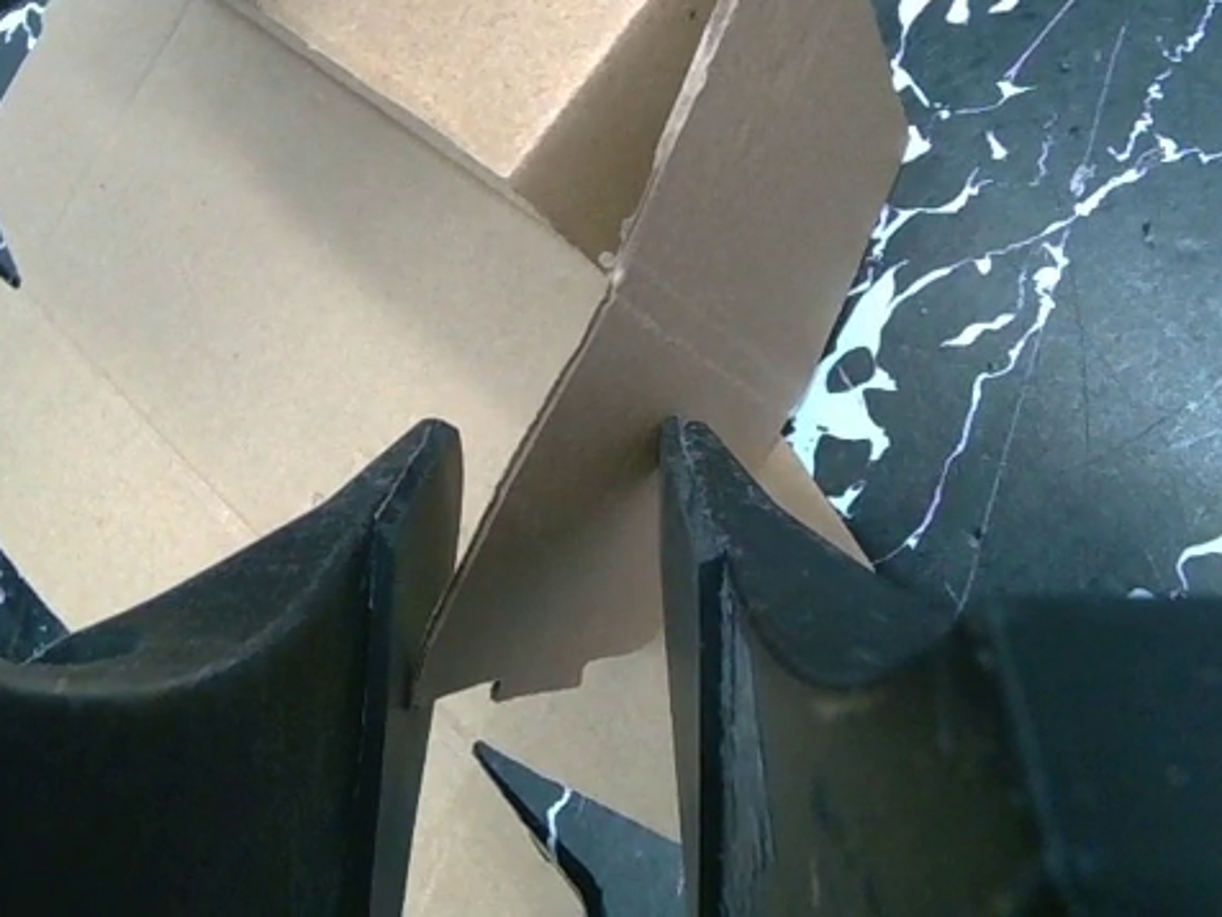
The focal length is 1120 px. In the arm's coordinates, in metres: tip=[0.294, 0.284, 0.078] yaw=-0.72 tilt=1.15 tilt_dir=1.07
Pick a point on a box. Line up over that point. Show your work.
Box: at (612, 19)
Going straight down, the gripper lands at: (708, 477)
Error right in the picture ≈ 0.024 m (measured in the arm's xy plane; from this camera angle, the point appears left of the landing spot)
Error up in the picture ≈ 0.041 m
Picture right, in the arm's axes = (cos(yaw), sin(yaw)) = (cos(-0.72), sin(-0.72)) = (0.752, -0.659)
Picture up, in the arm's axes = (-sin(yaw), cos(yaw)) = (0.659, 0.752)
Move = error right × picture right + error up × picture up = 0.024 × (0.752, -0.659) + 0.041 × (0.659, 0.752) = (0.045, 0.015) m
New position = tip + move = (0.294, 0.284) + (0.045, 0.015) = (0.339, 0.299) m
Distance to move = √(0.045² + 0.015²) = 0.047 m
Already lined up (within 0.02 m)? 0.047 ≥ 0.02, so no
